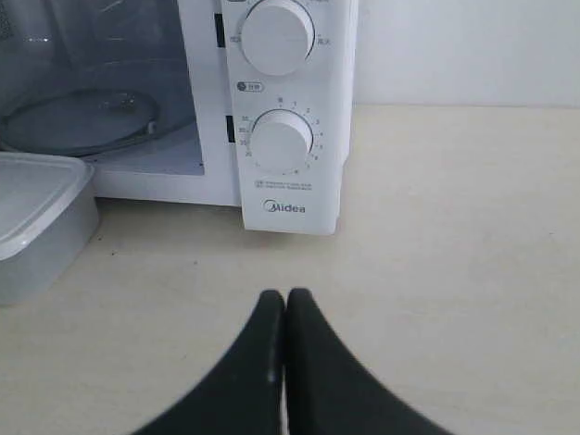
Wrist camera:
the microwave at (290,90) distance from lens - 30.9 centimeters
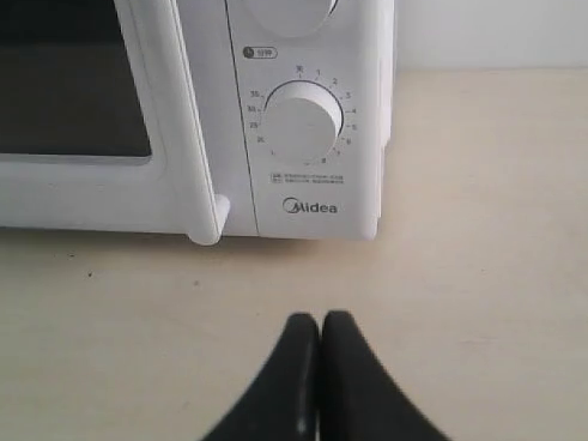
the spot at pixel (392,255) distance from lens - 39.7 centimeters
